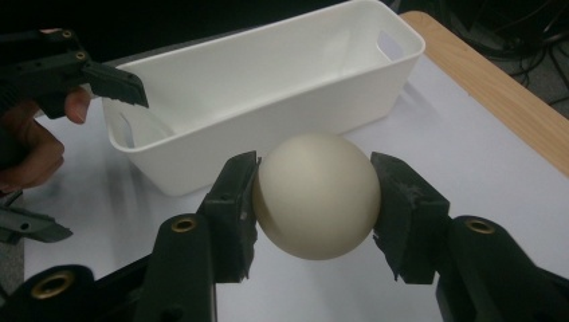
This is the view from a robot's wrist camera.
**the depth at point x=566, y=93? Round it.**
123 cm

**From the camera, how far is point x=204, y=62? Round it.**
28 cm

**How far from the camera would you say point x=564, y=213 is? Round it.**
27 cm

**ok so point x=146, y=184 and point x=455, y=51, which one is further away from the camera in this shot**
Point x=455, y=51

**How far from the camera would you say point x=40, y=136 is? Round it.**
22 cm

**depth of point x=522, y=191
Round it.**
29 cm

